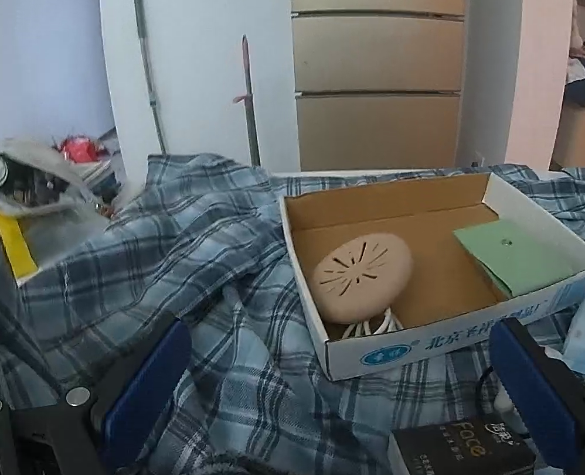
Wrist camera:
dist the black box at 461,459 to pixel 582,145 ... 1.532 metres.
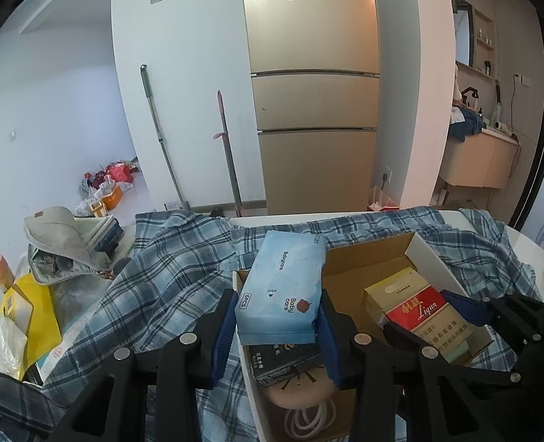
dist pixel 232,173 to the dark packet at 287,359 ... 1.135 metres.
